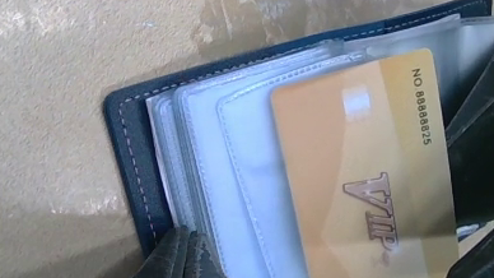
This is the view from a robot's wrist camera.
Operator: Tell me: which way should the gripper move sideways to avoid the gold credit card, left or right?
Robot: left
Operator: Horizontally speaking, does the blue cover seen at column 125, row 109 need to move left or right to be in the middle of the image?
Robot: right
